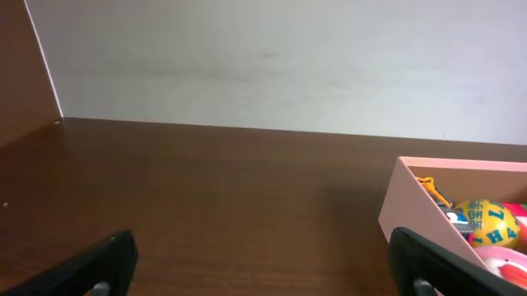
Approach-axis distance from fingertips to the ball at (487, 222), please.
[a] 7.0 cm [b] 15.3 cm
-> [b]
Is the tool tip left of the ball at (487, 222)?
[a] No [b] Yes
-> [b]
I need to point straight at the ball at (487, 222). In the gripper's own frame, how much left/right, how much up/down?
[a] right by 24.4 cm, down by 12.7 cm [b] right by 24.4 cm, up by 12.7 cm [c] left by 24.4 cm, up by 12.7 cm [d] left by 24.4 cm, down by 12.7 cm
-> [a]
